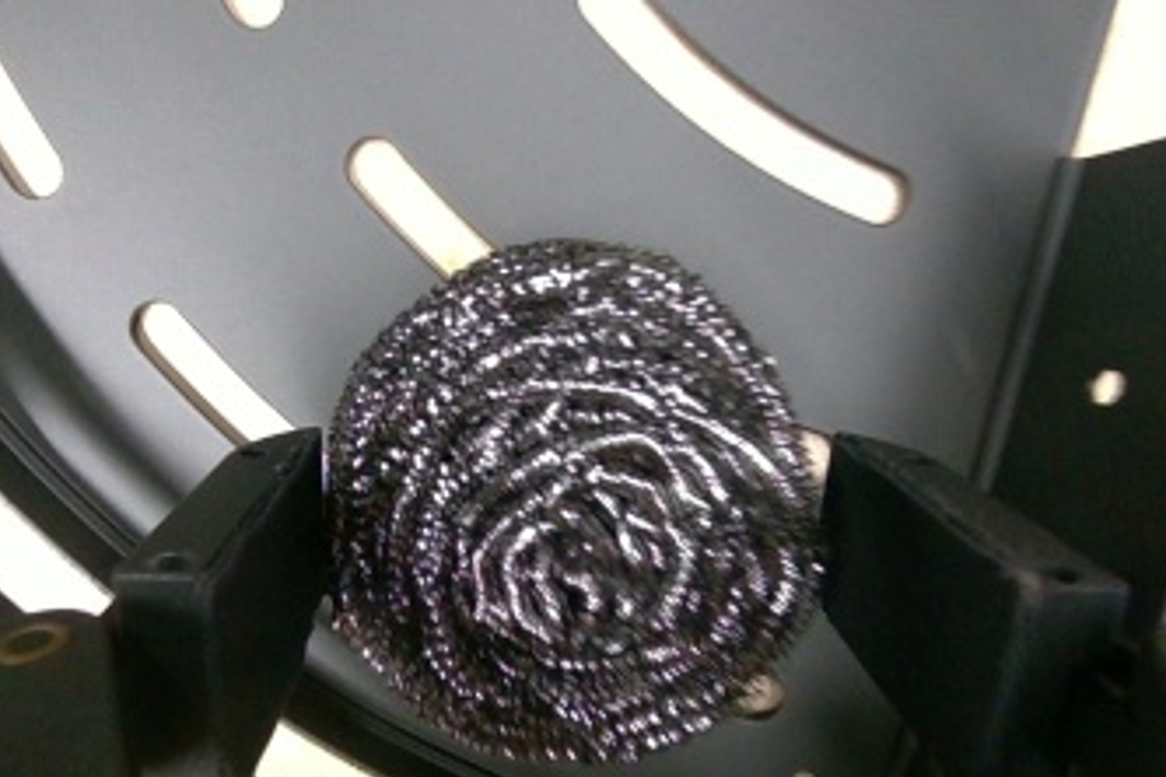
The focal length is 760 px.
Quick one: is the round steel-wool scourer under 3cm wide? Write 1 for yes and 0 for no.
0
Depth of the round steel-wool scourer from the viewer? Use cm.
about 7.5cm
